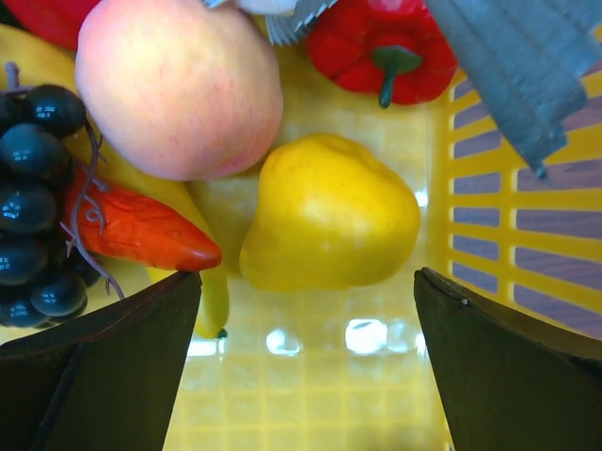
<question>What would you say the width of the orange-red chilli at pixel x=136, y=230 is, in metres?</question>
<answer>~0.023 metres</answer>
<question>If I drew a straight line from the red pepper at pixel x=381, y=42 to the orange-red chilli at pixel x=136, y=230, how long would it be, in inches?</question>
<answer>~4.8 inches</answer>
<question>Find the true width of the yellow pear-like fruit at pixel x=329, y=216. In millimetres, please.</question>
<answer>~71 millimetres</answer>
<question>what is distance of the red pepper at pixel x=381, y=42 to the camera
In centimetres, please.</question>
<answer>~15.0 centimetres</answer>
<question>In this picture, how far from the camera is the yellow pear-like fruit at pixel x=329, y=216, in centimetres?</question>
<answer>~14.4 centimetres</answer>
